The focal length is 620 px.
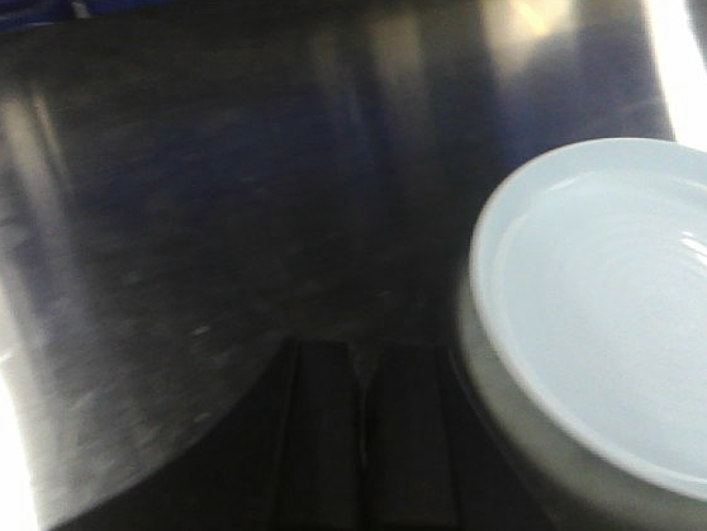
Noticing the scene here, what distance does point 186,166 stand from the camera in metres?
0.352

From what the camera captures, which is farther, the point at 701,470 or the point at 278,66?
the point at 278,66

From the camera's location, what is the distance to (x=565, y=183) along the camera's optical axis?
12.40 inches

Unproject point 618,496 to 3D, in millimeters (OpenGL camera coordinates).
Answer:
(97, -85, -235)

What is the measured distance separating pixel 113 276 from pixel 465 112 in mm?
226

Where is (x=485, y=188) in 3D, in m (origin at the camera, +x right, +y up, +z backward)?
(0.073, 0.043, -0.346)

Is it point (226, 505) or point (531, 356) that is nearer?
point (226, 505)

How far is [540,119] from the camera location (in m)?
0.381

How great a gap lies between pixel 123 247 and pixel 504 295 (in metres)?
0.188

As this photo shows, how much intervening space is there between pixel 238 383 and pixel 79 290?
3.75 inches

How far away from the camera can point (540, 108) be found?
0.387m

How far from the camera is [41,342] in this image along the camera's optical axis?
0.923 feet

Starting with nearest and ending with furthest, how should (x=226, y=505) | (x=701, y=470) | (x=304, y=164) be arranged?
(x=226, y=505)
(x=701, y=470)
(x=304, y=164)

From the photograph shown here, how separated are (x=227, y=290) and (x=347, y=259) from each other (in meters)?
0.061

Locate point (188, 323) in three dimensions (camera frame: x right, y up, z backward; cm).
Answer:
(-7.6, -2.7, -28.8)

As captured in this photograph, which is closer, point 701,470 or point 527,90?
point 701,470

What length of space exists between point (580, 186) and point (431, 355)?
236 millimetres

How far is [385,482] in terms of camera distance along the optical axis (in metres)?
0.081

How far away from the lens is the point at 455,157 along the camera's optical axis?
1.181 ft

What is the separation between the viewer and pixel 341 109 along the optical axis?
38.5cm

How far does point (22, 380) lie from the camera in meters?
0.269

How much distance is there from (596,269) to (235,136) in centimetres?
21.3

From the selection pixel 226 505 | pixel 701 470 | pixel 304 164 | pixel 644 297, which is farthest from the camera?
pixel 304 164
